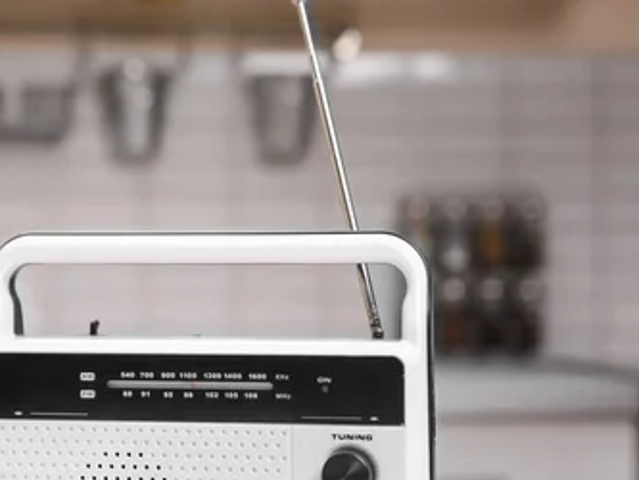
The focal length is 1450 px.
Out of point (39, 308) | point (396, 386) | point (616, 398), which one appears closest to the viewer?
point (396, 386)

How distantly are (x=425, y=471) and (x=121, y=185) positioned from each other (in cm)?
206

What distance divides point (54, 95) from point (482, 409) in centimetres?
108

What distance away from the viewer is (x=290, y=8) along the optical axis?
291 centimetres

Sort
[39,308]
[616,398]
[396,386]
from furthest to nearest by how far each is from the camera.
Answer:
[39,308] > [616,398] > [396,386]

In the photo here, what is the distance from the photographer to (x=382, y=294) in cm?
274

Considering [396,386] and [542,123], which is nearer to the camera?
[396,386]

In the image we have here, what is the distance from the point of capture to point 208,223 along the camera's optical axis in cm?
287

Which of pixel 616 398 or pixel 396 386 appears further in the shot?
pixel 616 398

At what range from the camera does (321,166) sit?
2908 millimetres

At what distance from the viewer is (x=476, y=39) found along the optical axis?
293cm

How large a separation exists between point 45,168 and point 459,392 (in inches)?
40.0

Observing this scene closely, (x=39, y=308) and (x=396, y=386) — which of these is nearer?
(x=396, y=386)

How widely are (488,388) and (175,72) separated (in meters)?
0.96

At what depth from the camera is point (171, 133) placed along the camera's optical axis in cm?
287

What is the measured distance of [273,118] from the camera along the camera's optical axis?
2.87 m

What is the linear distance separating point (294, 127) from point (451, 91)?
1.07ft

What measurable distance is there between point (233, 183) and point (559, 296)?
69cm

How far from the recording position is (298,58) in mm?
2899

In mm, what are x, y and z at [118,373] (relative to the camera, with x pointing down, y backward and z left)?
(83, -893, 125)

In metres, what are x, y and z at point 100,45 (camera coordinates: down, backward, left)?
(-0.38, -2.86, 0.43)

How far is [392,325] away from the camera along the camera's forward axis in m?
2.82

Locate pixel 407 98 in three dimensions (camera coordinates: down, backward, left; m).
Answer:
(-0.28, -2.92, -0.17)
